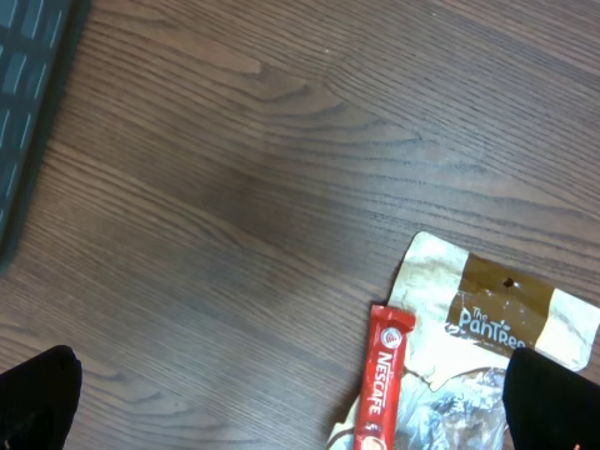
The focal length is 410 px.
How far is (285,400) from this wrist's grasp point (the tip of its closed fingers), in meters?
0.27

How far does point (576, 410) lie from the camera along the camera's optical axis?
0.07m

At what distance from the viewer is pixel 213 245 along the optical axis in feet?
1.07

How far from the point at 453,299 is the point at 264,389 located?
0.17 metres

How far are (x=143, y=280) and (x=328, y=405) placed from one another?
18.6 centimetres

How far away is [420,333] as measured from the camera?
12.29 inches

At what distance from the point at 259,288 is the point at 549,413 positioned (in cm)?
26.4

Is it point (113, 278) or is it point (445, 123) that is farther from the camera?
point (113, 278)

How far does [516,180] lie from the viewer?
12.24 inches

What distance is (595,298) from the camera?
320mm

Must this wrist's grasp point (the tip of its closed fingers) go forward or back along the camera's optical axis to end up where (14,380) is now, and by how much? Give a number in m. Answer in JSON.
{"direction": "back", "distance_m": 0.023}

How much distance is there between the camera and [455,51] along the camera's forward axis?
30.1 cm

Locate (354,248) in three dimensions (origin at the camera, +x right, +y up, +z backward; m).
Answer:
(0.043, -0.018, -0.322)

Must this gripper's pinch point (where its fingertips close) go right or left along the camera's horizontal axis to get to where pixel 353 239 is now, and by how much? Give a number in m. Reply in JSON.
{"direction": "right", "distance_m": 0.045}

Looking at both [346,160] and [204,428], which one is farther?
[204,428]

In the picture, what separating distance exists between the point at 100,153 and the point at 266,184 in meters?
0.14

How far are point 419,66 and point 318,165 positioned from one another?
104 mm

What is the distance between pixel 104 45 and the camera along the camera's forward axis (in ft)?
1.01

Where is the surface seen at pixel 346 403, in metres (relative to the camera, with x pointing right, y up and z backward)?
(0.039, -0.149, -0.339)

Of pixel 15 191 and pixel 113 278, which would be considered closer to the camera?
pixel 15 191

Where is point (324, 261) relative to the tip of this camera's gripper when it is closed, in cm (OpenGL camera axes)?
(2.3, 0.5, -23.0)

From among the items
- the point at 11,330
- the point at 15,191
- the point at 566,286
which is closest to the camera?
the point at 15,191

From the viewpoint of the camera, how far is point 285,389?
13.38 inches

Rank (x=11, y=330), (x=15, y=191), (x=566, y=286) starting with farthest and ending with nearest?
(x=11, y=330) > (x=566, y=286) > (x=15, y=191)

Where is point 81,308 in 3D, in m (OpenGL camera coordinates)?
(-0.185, -0.071, -0.338)

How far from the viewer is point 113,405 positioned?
1.143ft

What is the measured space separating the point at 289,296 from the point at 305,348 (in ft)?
0.15
